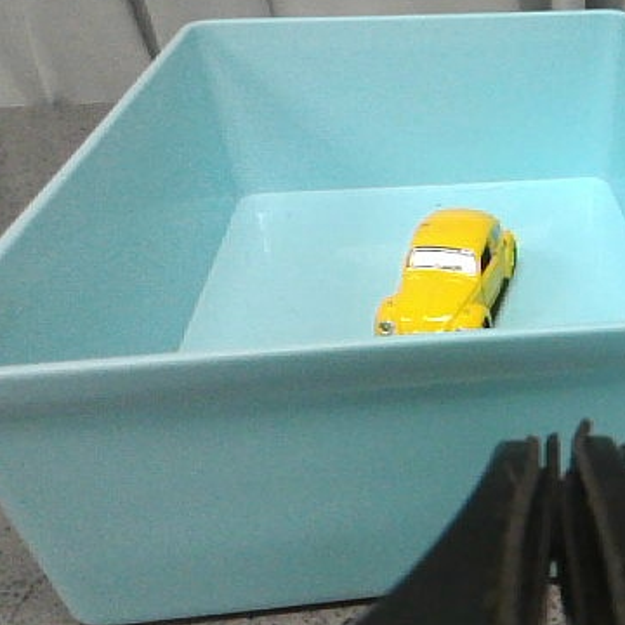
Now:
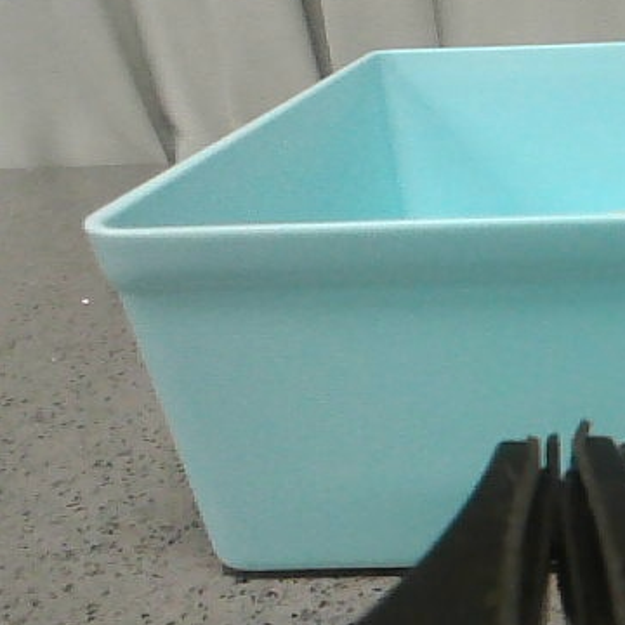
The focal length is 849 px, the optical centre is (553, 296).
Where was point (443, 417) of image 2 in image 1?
[274, 499]
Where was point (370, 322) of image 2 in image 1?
[196, 433]
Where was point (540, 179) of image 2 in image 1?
[378, 151]
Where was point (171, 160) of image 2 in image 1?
out of view
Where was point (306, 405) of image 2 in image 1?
[142, 500]
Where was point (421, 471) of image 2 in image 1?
[258, 540]
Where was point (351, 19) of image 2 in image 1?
out of view
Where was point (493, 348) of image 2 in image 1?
[315, 444]
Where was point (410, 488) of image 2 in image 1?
[250, 554]
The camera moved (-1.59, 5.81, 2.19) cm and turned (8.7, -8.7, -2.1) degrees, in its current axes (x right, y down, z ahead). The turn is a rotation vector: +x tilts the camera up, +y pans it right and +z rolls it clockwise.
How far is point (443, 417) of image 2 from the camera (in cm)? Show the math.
Match in image 1: (274, 499)
Lens distortion: small
Corrected for the turn = (274, 499) rotated by (-8.7, 8.7, 2.1) degrees = (392, 622)
Disparity in y = 622 - 417 = 205 px
Pixels from centre = 622 - 296 = 326 px
Depth = (focal length * move down - pixels from centre * move ahead) / disparity = (849 * 5.81 - 326 * 2.19) / 205 = (4932.69 - 713.94) / 205 = 4218.75 / 205 = 20.6 cm
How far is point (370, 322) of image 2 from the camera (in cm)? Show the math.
Match in image 1: (196, 433)
Lens distortion: small
Corrected for the turn = (196, 433) rotated by (-8.7, 8.7, 2.1) degrees = (323, 548)
Disparity in y = 548 - 322 = 226 px
Pixels from centre = 548 - 296 = 252 px
Depth = (focal length * move down - pixels from centre * move ahead) / disparity = (849 * 5.81 - 252 * 2.19) / 226 = (4932.69 - 551.88) / 226 = 4380.81 / 226 = 19.4 cm
